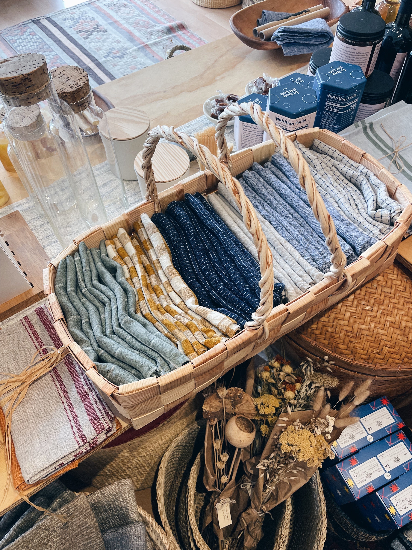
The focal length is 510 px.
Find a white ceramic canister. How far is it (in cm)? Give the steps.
Position in the image: (127, 136)
Edge pixels: (127, 106), (127, 179)
Span in pixels = 179 - 106 = 73 px
True span ≈ 14.7 cm
Depth = focal length · true span / span in pixels = 510 · 14.7 / 73 = 102.7 cm
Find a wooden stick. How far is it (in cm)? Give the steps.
Position in the image: (294, 22)
Edge pixels: (259, 36), (329, 9)
Span in pixels = √((329 - 259)² + (36 - 9)²) = 75 px
True span ≈ 20.8 cm
Depth = focal length · true span / span in pixels = 510 · 20.8 / 75 = 141.4 cm
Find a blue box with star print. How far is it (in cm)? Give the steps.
Position in the image: (367, 427)
Edge pixels: (328, 462), (394, 407)
Span in pixels = √((394 - 328)² + (462 - 407)²) = 86 px
True span ≈ 16.5 cm
Depth = focal length · true span / span in pixels = 510 · 16.5 / 86 = 97.8 cm
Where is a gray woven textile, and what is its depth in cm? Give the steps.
Position in the image: (111, 319)
Edge pixels: (67, 256), (151, 375)
Span in pixels = √((151 - 67)² + (375 - 256)²) = 146 px
True span ≈ 21.9 cm
Depth = focal length · true span / span in pixels = 510 · 21.9 / 146 = 76.5 cm
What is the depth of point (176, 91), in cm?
130.9
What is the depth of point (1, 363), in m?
0.79
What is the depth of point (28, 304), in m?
0.87
